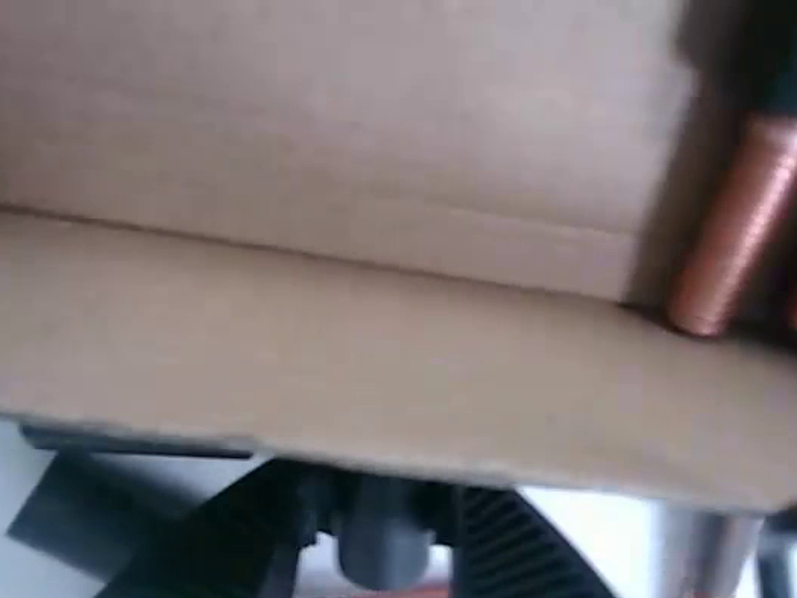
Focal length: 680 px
Tip to tip, the copper bolt at (778,151) measures about 31 millimeters.
